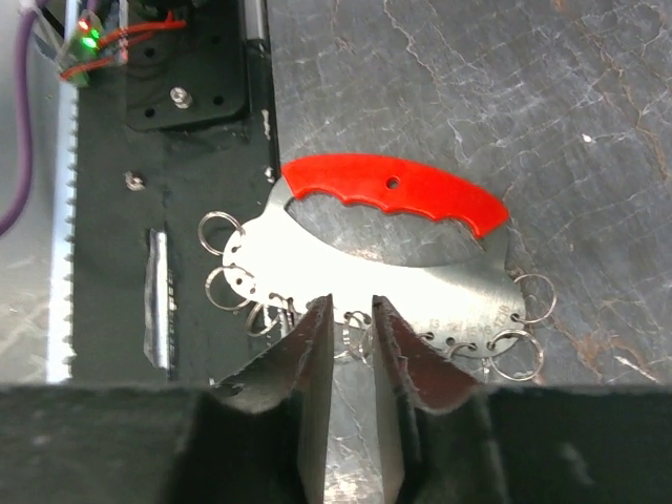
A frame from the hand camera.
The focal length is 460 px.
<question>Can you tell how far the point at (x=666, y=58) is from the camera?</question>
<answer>22.8 cm</answer>
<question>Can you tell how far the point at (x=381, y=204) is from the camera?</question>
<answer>22.9 cm</answer>
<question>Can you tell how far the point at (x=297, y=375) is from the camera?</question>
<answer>8.5 cm</answer>
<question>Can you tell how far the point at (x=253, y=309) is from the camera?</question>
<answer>23.1 cm</answer>
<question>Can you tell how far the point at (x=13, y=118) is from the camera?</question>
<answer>28.2 cm</answer>
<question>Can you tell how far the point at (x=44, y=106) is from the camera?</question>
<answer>28.1 cm</answer>
